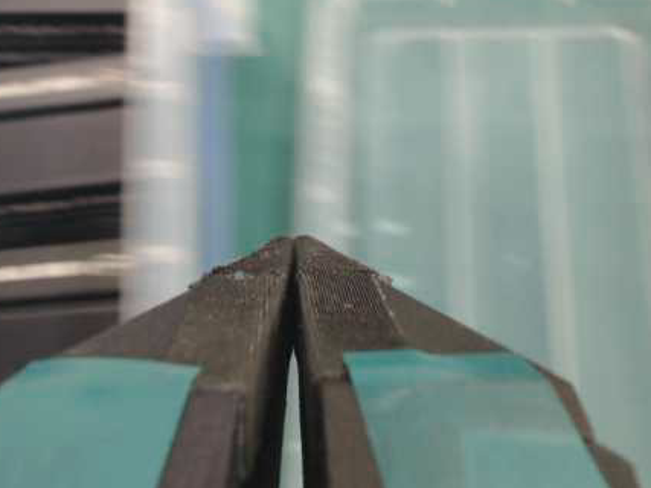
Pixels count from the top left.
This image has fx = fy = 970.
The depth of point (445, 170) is 19.1 in.
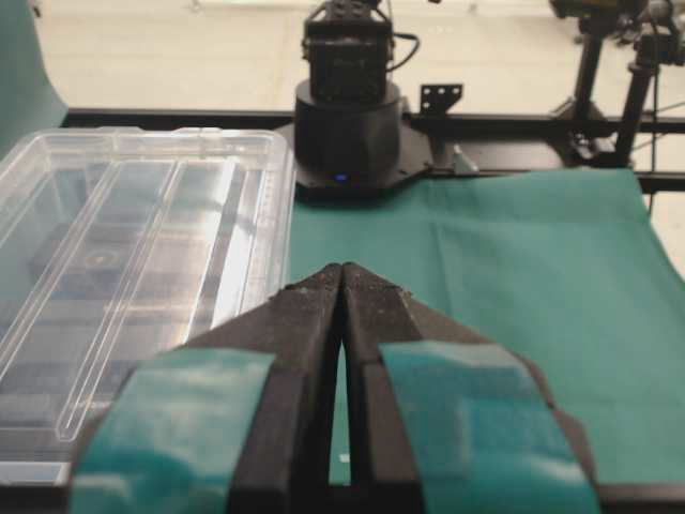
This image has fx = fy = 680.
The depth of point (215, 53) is 114.0 in.
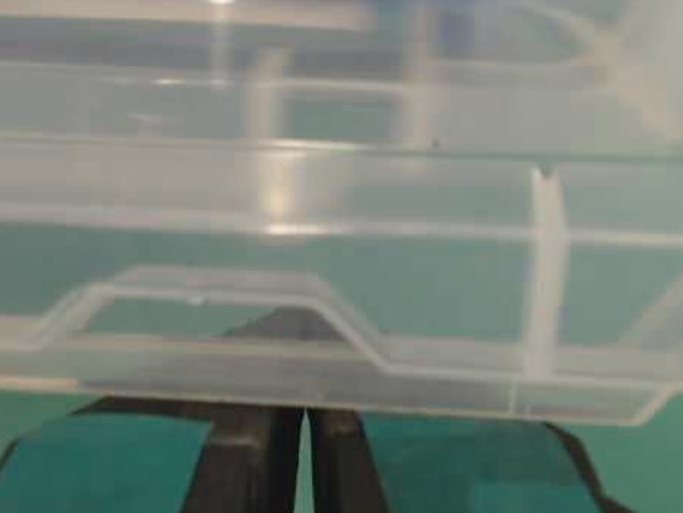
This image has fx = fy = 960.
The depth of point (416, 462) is 3.3 in.
